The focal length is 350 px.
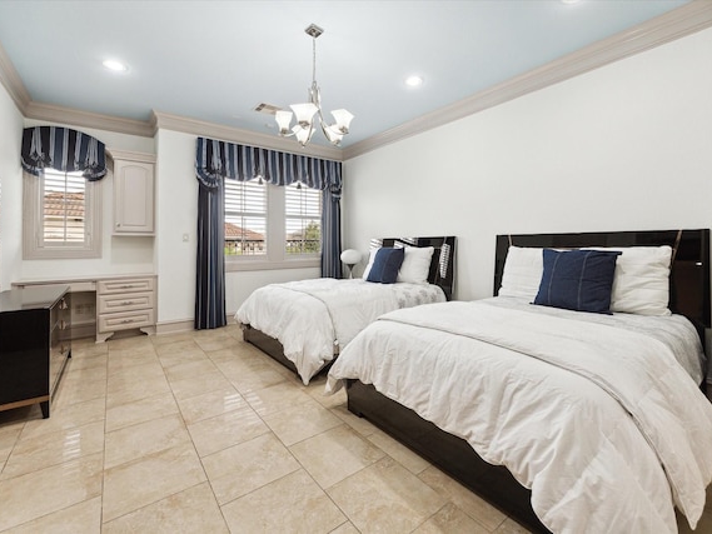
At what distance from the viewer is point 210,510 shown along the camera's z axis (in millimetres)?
1517

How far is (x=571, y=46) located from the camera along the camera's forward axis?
280 centimetres

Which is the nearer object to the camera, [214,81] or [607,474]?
[607,474]

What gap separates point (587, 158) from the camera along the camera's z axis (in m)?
2.93

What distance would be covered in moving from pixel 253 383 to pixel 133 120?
3.76 meters

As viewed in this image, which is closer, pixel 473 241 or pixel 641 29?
pixel 641 29

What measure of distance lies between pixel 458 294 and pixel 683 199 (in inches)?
83.3

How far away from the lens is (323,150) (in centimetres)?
554

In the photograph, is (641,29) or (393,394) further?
(641,29)

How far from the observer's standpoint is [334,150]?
18.5ft

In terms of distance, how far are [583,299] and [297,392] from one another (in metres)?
2.21

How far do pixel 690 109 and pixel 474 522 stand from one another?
9.92ft

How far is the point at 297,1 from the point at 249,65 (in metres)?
0.98

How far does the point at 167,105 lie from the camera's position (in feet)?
13.2

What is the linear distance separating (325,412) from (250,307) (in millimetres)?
1748

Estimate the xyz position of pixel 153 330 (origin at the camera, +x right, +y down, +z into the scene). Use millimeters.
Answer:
(-2514, 794, 4377)

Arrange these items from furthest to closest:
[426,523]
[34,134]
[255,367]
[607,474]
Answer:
[34,134]
[255,367]
[426,523]
[607,474]

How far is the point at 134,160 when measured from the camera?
430 cm

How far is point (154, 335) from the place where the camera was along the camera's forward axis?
4341mm

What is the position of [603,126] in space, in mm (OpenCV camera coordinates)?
(2045, -1155, 2830)

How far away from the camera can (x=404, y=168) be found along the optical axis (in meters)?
4.68

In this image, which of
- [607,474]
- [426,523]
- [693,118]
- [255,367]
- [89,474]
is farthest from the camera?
[255,367]

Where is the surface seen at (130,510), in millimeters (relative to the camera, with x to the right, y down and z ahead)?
(-973, 1056, 1526)
